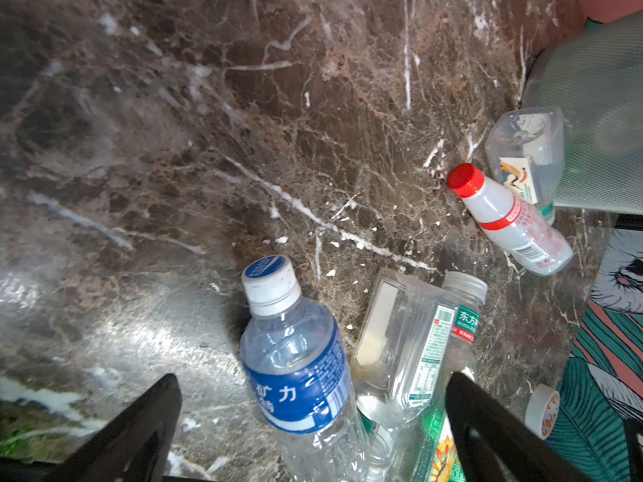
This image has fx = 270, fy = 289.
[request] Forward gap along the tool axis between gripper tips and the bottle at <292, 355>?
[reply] ~0.043 m.
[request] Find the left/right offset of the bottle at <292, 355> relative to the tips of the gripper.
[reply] 0.008 m to the left.
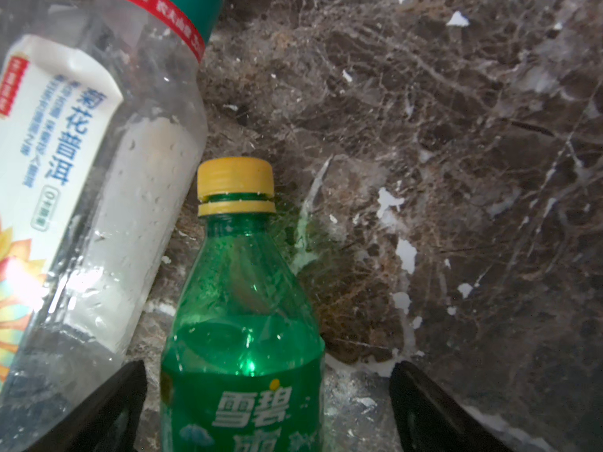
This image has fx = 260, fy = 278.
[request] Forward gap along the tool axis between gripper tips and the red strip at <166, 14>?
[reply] ~0.051 m.
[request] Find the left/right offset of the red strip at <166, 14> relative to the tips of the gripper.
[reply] 0.033 m to the left.
